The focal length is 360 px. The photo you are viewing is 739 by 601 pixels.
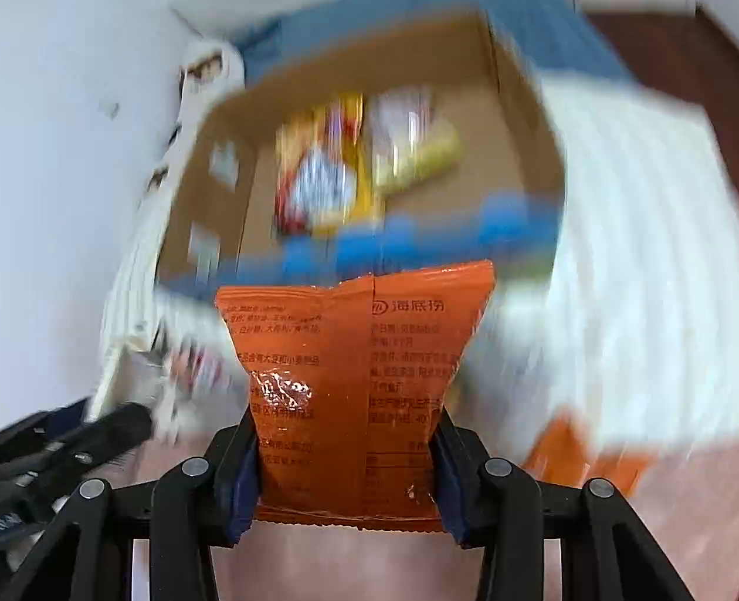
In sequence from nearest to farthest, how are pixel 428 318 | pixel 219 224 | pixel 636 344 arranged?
pixel 428 318, pixel 636 344, pixel 219 224

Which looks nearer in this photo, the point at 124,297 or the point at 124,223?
the point at 124,297

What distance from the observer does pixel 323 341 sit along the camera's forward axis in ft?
0.293

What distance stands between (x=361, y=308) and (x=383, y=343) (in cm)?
1.0

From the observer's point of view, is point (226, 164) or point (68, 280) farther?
point (68, 280)

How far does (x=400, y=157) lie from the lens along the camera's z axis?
356mm

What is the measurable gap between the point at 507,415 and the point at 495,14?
1060 millimetres

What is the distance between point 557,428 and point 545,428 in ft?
0.038

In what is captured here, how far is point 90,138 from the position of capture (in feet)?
3.517

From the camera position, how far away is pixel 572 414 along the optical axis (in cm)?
28.7

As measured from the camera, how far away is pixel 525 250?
26.4 centimetres

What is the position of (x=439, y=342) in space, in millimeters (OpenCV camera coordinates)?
(17, 10, 88)

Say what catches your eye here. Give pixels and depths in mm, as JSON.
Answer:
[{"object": "orange snack bag", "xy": [348, 364], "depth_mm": 88}]

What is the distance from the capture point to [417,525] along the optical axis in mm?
90

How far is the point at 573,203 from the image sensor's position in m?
0.319

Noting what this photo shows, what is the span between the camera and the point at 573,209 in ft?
1.044

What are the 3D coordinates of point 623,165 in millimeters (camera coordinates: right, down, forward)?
(277, -146, 297)

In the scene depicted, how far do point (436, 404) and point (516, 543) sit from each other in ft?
0.136
